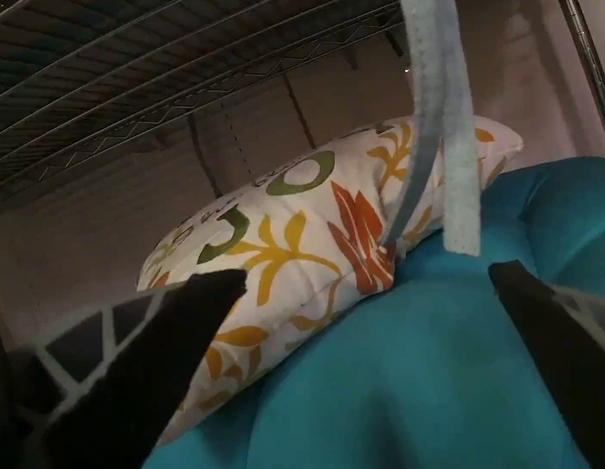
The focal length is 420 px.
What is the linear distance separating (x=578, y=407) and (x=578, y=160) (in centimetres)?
42.0

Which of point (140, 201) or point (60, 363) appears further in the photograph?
point (140, 201)

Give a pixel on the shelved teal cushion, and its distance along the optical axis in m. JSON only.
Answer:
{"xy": [417, 404], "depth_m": 0.195}

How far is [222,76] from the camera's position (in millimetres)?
556

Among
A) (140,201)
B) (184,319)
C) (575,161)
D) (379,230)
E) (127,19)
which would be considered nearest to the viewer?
(184,319)

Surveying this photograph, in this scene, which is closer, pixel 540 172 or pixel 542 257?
pixel 542 257

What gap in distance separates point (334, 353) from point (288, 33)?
38.5 cm

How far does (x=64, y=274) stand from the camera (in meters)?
0.890

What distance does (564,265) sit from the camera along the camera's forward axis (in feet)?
0.862

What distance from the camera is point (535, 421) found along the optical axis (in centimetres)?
16.5

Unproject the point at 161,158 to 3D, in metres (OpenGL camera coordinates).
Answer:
(-0.263, 0.136, -0.783)

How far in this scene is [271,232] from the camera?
9.77 inches

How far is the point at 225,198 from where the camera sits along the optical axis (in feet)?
1.175

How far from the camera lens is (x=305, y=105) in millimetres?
689

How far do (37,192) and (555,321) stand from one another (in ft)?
3.207

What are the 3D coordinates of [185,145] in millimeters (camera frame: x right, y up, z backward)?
(-217, 158, -768)

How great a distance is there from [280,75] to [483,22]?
35.3 cm

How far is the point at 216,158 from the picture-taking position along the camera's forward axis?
0.763 m
